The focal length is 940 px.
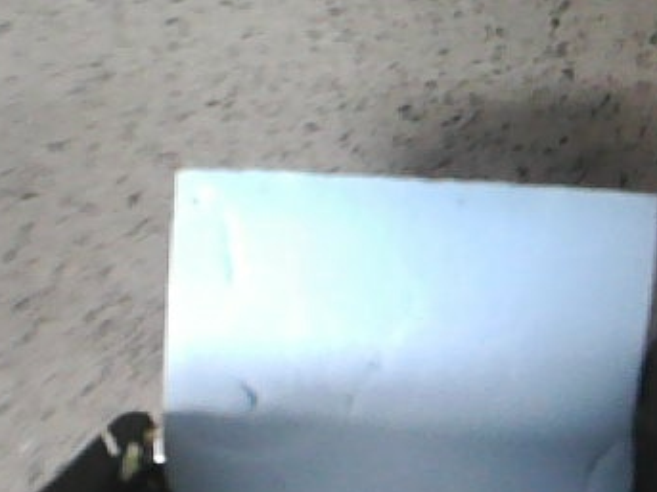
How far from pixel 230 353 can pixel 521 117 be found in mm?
111

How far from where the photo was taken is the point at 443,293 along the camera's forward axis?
111mm

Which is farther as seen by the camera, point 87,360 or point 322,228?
point 87,360

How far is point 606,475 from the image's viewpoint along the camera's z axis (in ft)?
0.35

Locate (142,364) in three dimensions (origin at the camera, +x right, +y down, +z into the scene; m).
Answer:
(-0.043, 0.027, 0.221)

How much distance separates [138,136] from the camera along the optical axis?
22.3cm

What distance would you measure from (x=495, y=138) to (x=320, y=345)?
0.10 metres

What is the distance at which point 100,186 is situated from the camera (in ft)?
0.73

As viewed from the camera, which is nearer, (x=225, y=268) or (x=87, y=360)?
(x=225, y=268)

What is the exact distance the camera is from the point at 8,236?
0.23 meters

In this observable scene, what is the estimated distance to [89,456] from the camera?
0.10 m

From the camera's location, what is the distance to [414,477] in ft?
0.37

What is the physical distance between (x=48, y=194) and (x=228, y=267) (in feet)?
0.40

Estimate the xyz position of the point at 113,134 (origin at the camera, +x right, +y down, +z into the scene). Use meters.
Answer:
(-0.050, -0.026, 0.224)

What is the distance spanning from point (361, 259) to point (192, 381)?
0.03 metres

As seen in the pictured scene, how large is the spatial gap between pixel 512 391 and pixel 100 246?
0.14 meters

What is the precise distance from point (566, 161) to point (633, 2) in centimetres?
3.7

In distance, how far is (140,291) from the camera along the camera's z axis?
0.726 ft

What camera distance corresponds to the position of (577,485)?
108mm

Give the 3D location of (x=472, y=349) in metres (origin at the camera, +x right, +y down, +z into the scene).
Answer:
(0.017, 0.012, 0.110)
